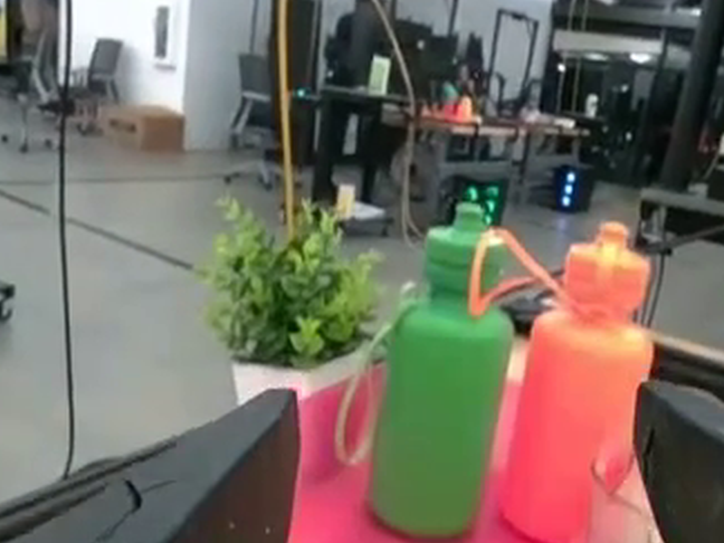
Is the surface at 470,54 more in the foreground than the surface at 530,380? No
Quick one: depth of the surface at 427,184? [feet] 15.8
Which one's nearer, the surface at 586,148 or the surface at 550,430? surface at 550,430
